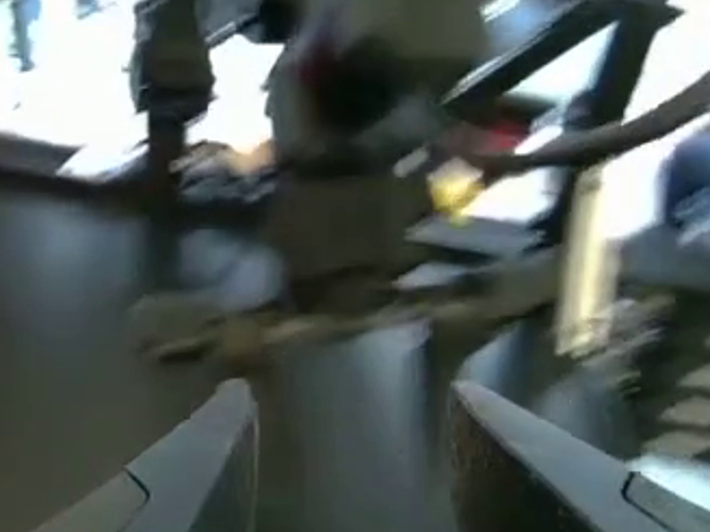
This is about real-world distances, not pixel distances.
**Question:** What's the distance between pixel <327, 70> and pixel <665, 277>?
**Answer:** 449 mm

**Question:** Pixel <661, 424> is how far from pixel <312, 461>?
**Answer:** 422 mm

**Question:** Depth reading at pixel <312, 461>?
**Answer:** 396 mm

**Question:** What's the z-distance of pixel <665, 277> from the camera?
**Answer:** 619 mm

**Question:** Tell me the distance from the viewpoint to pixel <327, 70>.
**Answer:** 268 mm

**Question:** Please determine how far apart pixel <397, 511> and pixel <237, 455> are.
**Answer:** 319 mm

